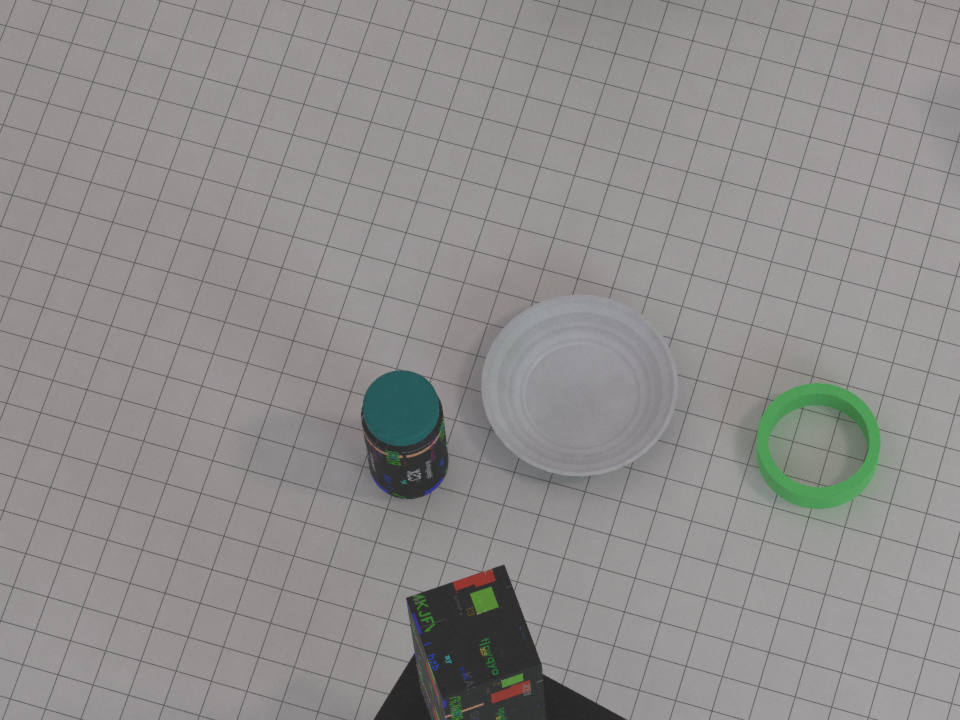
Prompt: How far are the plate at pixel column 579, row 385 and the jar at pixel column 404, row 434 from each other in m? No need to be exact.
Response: 0.2 m.

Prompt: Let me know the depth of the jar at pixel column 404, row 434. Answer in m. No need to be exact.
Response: 2.9 m.

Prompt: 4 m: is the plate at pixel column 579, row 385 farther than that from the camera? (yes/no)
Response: No.

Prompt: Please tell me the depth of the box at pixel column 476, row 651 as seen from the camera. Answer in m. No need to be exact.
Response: 2.6 m.

